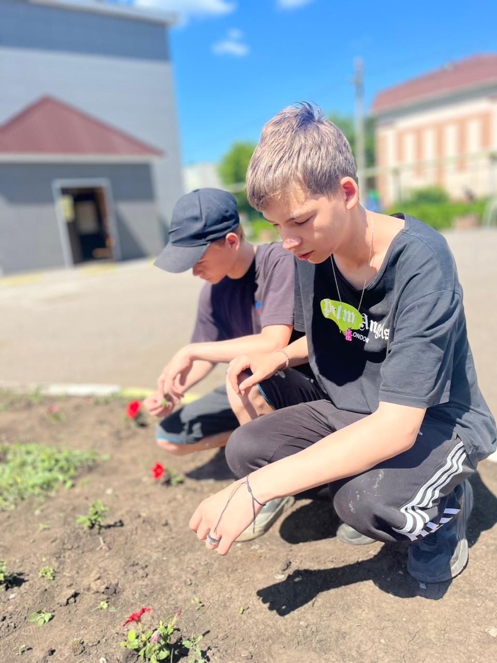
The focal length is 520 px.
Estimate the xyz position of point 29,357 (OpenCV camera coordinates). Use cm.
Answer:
(-238, 28, 570)

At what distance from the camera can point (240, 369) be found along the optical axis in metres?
2.02

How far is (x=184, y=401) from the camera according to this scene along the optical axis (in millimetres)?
3520

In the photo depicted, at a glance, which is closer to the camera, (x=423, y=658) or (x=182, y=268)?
(x=423, y=658)

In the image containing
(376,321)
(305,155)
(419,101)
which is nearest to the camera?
(305,155)

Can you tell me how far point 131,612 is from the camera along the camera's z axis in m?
1.84

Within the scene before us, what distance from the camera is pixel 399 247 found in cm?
160

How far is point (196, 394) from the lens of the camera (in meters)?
3.80

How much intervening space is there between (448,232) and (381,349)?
16878 mm

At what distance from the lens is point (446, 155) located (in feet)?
108

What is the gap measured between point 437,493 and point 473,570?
449mm

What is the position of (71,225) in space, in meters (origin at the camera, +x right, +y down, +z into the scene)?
(-5.60, -3.36, 16.58)

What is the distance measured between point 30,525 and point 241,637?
120 cm

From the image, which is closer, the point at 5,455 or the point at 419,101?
the point at 5,455

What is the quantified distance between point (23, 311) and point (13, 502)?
7.14 m

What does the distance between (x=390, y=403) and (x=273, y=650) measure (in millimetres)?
868

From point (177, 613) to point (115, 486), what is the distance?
3.75 feet

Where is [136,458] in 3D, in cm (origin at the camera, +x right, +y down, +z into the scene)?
(-64, 73, 300)

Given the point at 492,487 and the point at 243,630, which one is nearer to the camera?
the point at 243,630

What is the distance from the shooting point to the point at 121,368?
4930mm

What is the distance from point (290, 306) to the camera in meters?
2.23

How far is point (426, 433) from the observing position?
1.74m

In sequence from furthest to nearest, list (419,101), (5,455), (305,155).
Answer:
(419,101)
(5,455)
(305,155)
